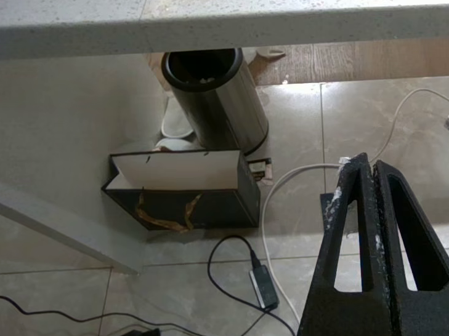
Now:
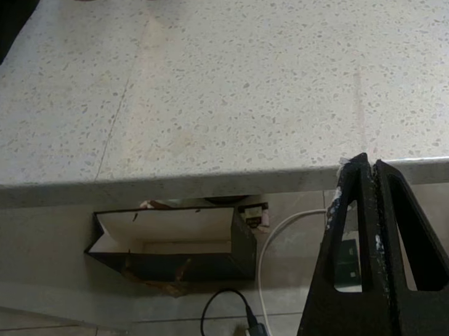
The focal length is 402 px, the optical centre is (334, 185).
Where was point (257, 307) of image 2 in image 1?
[261, 252]
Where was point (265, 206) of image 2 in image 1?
[268, 161]
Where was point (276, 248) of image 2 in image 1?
[279, 199]
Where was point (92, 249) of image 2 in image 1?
[109, 186]
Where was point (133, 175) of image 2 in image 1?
[169, 16]
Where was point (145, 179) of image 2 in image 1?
[179, 19]
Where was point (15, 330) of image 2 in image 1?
[34, 273]
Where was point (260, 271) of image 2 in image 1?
[264, 220]
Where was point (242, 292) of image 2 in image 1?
[247, 238]
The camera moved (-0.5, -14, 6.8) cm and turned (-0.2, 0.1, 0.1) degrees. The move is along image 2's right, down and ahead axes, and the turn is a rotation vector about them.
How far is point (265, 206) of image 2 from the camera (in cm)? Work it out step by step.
In image 1: (268, 161)
Lens distortion: small
Without the rotation = (268, 161) rotated by (0.2, -0.1, -0.1) degrees = (267, 160)
Disparity in y = 160 − 206 = -46 px
Pixels from centre = 160 − 185 = -25 px
Depth = (focal length × move down − pixels from centre × move ahead) / disparity = (402 × (-14) − (-25) × 6.8) / (-46) = (-5628 − (-170)) / (-46) = -5458 / (-46) = 118.7 cm
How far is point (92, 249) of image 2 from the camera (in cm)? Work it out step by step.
In image 1: (109, 186)
Lens distortion: small
Without the rotation = (109, 186) rotated by (0.2, -0.1, -0.1) degrees = (108, 185)
Disparity in y = 185 − 249 = -64 px
Pixels from centre = 185 − 185 = 0 px
Depth = (focal length × move down − pixels from centre × move ahead) / disparity = (402 × (-14) − 0 × 6.8) / (-64) = (-5628 − 0) / (-64) = -5628 / (-64) = 87.9 cm
